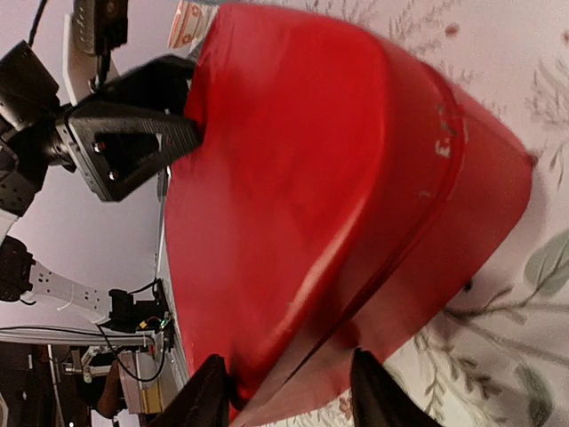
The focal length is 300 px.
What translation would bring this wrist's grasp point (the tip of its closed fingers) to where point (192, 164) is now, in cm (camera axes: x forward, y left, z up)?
(7.0, 5.4, 7.9)

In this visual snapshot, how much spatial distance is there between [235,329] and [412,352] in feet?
0.237

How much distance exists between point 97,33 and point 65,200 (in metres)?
0.663

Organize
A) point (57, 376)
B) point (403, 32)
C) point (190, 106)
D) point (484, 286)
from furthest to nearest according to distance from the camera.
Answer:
point (57, 376)
point (190, 106)
point (403, 32)
point (484, 286)

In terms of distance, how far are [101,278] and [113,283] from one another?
0.121 feet

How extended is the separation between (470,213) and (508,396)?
0.223 ft

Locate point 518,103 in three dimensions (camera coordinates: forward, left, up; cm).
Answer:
(7.5, -7.6, 3.5)

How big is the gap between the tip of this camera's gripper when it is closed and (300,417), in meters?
0.110

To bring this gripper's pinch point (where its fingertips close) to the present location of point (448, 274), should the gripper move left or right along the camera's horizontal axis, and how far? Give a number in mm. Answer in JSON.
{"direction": "right", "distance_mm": 45}

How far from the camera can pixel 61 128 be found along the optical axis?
0.156 metres

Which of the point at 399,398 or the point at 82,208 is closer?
the point at 399,398

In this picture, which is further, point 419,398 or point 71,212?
point 71,212

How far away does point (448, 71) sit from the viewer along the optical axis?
98mm

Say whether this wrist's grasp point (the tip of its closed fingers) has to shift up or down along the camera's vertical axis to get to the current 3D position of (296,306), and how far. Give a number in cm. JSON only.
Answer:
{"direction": "up", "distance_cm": 3.3}

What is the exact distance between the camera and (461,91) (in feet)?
0.292

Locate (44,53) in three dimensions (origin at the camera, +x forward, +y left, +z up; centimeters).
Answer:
(49.0, 57.2, 37.4)

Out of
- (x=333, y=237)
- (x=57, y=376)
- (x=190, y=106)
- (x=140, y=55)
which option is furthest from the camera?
(x=57, y=376)

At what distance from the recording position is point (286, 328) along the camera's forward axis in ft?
0.204

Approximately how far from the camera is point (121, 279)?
76.6cm

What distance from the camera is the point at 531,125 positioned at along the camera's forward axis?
2.81 inches

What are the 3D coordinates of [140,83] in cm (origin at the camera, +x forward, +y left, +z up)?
(19.6, 10.9, 9.7)

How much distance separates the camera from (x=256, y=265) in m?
0.078

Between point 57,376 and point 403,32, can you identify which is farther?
point 57,376

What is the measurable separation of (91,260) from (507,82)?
0.891 meters

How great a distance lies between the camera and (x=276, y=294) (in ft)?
0.220

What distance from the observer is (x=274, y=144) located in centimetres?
7.8

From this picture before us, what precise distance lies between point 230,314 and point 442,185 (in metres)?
0.071
